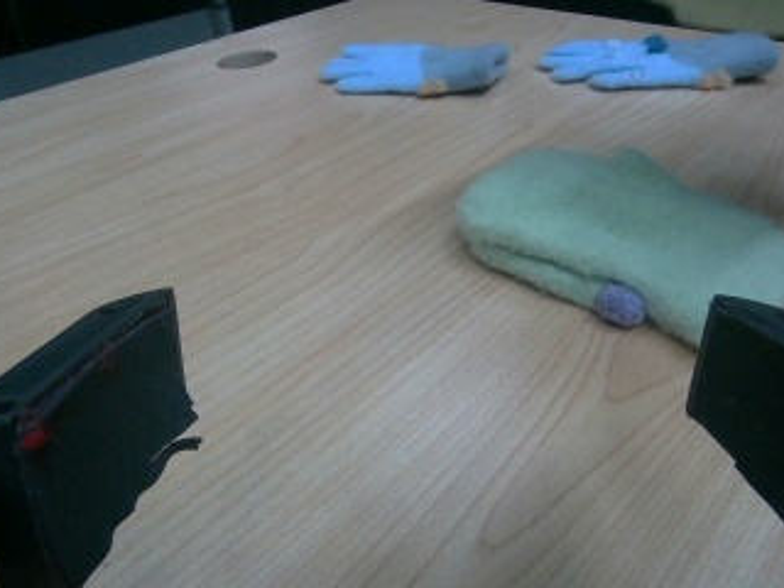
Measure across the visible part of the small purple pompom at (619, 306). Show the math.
True size ≈ 1.6 cm
Edges: (597, 295), (643, 318)
Size in the image = √((643 − 597)² + (318 − 295)²) = 51 px
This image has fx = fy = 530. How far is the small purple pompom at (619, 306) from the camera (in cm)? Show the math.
Distance from the camera = focal length × true size / size in the image = 530 × 1.6 / 51 = 16.6 cm
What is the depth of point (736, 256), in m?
0.171
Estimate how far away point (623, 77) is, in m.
0.327
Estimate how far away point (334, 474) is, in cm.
14.1
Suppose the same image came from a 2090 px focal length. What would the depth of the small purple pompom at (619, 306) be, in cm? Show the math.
Distance from the camera = focal length × true size / size in the image = 2090 × 1.6 / 51 = 65.6 cm
